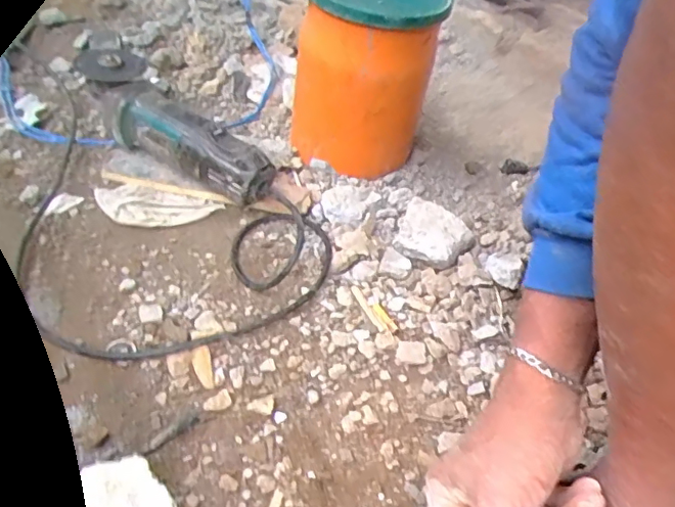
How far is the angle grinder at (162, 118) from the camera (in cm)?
68.9
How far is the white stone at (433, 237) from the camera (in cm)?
65.7
